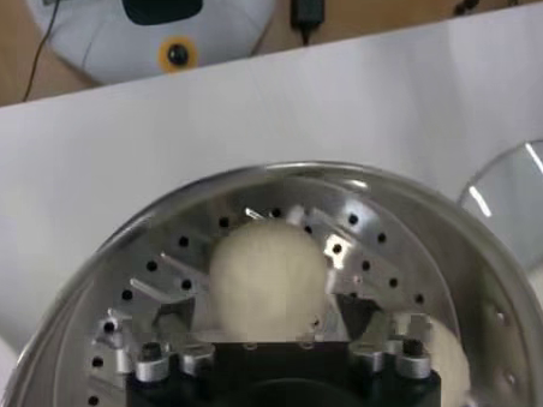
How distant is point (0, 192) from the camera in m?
0.350

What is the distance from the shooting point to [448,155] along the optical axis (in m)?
0.458

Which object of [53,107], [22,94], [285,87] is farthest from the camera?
[22,94]

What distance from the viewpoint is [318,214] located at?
26.6 centimetres

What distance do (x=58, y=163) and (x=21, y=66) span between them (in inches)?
32.66

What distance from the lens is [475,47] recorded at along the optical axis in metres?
0.464

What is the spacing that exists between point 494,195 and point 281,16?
0.913 metres

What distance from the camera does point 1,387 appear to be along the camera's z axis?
1.130ft

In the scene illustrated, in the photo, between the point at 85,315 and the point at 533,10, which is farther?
the point at 533,10

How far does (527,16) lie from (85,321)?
22.07 inches

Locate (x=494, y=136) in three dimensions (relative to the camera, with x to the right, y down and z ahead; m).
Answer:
(0.257, -0.077, 0.471)

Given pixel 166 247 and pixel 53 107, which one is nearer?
pixel 166 247

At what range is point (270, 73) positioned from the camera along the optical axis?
0.410m

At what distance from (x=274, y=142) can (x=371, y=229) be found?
0.172m

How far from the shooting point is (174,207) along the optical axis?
17.8 cm

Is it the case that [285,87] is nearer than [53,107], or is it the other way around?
[53,107]

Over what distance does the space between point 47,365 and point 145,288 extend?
0.066 meters

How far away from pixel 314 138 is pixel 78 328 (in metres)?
0.289

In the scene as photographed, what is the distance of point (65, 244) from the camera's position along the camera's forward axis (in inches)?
14.34

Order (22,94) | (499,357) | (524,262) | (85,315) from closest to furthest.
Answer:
(85,315) → (499,357) → (524,262) → (22,94)

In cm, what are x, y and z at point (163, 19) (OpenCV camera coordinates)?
(-23.5, -39.9, 85.6)

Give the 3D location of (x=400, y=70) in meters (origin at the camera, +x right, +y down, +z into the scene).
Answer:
(0.141, -0.146, 0.444)

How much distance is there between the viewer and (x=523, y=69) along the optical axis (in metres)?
0.479
